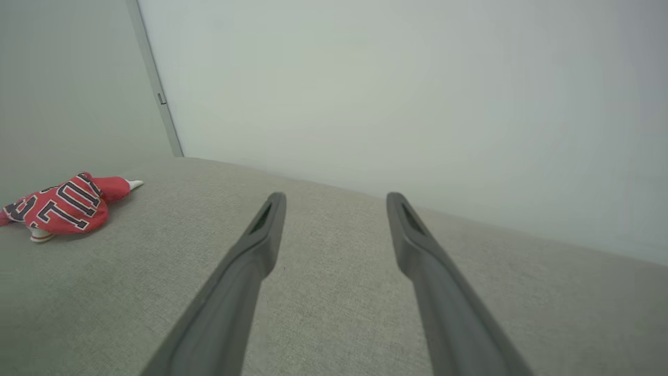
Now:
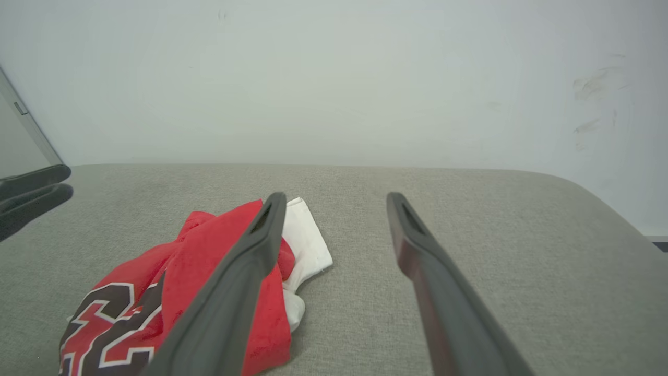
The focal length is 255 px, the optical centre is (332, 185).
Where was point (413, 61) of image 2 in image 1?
[562, 117]
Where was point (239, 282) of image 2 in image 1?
on the gripper
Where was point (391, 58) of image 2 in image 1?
[536, 110]
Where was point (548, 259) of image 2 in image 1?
out of view
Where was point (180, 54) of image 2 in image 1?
[310, 75]
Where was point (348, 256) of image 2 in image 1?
hidden
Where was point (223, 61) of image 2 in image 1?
[349, 88]
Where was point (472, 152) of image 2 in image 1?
[612, 230]
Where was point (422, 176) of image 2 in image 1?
[565, 256]
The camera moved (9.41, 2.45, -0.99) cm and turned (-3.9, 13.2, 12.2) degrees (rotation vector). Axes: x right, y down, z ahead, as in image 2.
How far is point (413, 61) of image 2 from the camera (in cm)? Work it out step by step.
Match in image 1: (562, 117)
Lens distortion: too large to triangulate
Depth ≈ 48.8 cm
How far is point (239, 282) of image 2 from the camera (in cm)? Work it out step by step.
Match in image 1: it moves with the camera, so can't triangulate
Depth ≈ 6.8 cm
